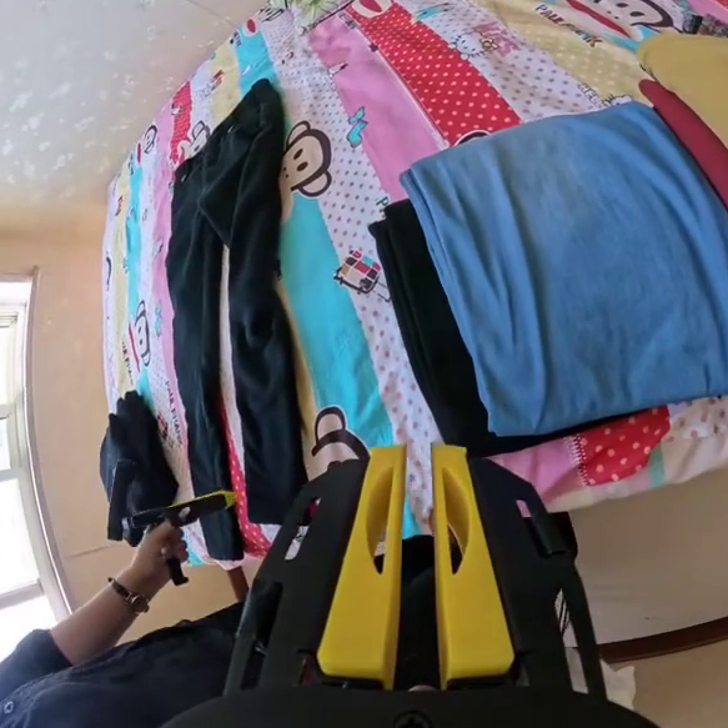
**Give the 3D distance separating the spot at (573, 411) and the spot at (255, 491). Measure in centimeters. Round it.**
~44 cm

**What depth does the camera see the spot at (572, 346) at, in centimeters? Round it.**
~24 cm

**is the spot at (255, 491) behind the spot at (573, 411) depth-wise**
yes

